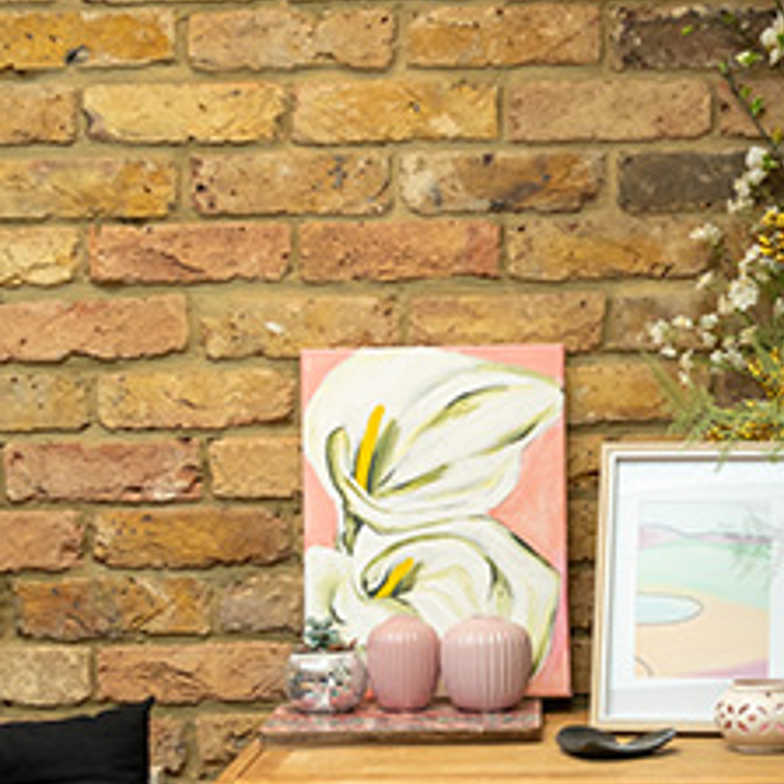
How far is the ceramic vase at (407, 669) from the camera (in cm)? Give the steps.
Edge pixels: (400, 614), (400, 713)
Physical size ≈ 12.1 cm
Size in pixels = 713 − 614 = 99 px
Focal length ≈ 1910 px
Depth = focal length × physical size ÷ size in pixels = 1910 × 12.1 ÷ 99 = 233.4 cm
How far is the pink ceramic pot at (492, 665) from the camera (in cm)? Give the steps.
Edge pixels: (485, 616), (485, 714)
Physical size ≈ 11.8 cm
Size in pixels = 714 − 616 = 98 px
Depth = focal length × physical size ÷ size in pixels = 1910 × 11.8 ÷ 98 = 230.0 cm
